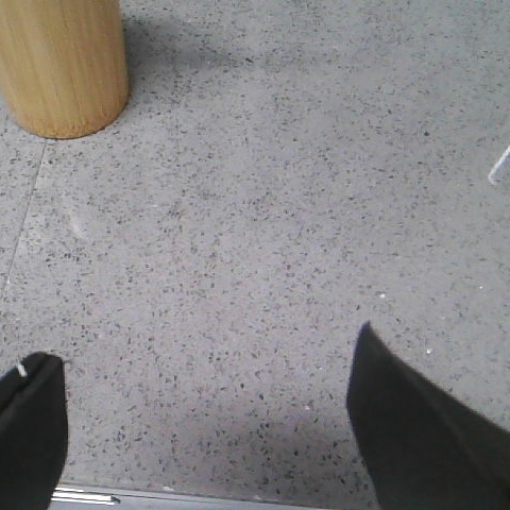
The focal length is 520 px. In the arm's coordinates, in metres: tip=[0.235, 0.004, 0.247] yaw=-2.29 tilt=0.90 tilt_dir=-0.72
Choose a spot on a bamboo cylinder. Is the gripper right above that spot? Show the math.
Bamboo cylinder: at (54, 52)
Where the gripper would land: (210, 473)
Error right in the picture ≈ -0.076 m
Error up in the picture ≈ 0.193 m
Picture right, in the arm's axes = (cos(yaw), sin(yaw)) = (cos(-2.29), sin(-2.29)) = (-0.659, -0.752)
Picture up, in the arm's axes = (-sin(yaw), cos(yaw)) = (0.752, -0.659)
Move = error right × picture right + error up × picture up = -0.076 × (-0.659, -0.752) + 0.193 × (0.752, -0.659) = (0.195, -0.070) m
Goal = tip + move = (0.235, 0.004) + (0.195, -0.070) = (0.430, -0.066) m
Distance to move = √(0.195² + (-0.070)²) = 0.207 m
Lined up (within 0.02 m)? 0.207 ≥ 0.02, so no
